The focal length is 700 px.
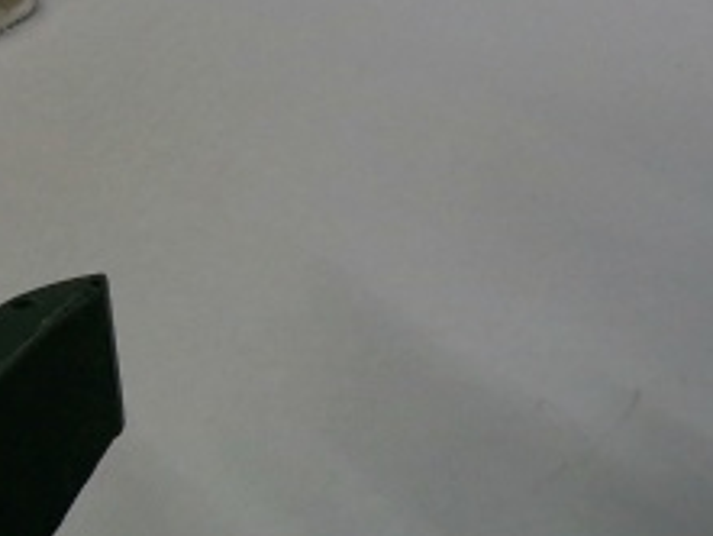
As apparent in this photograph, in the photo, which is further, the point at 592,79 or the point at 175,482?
the point at 592,79

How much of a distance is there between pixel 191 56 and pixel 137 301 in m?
0.09

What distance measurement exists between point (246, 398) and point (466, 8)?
126 mm

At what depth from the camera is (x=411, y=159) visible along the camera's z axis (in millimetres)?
168

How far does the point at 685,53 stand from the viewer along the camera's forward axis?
6.63 inches

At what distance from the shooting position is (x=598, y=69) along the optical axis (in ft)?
0.56

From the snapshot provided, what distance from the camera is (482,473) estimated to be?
0.12m

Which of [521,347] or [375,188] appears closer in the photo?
[521,347]

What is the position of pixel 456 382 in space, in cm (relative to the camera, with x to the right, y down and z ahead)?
(1.9, 2.2, 13.4)

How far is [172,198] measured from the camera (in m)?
0.18

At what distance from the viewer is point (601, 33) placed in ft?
0.59

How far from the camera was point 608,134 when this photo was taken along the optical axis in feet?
0.52

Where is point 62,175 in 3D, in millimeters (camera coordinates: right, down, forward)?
(-79, -25, 192)

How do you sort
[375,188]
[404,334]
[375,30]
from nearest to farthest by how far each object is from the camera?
1. [404,334]
2. [375,188]
3. [375,30]

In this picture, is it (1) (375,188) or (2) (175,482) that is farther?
(1) (375,188)

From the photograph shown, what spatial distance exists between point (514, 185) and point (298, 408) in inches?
2.70

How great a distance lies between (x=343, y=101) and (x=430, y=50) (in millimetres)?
29

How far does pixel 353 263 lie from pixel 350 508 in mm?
53

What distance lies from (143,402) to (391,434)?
5.3 cm

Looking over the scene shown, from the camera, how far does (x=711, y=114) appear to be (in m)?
0.16

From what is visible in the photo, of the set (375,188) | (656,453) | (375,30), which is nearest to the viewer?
(656,453)

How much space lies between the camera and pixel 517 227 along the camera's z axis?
0.15 m

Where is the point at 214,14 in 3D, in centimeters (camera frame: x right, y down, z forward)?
(-4.4, -8.0, 22.1)
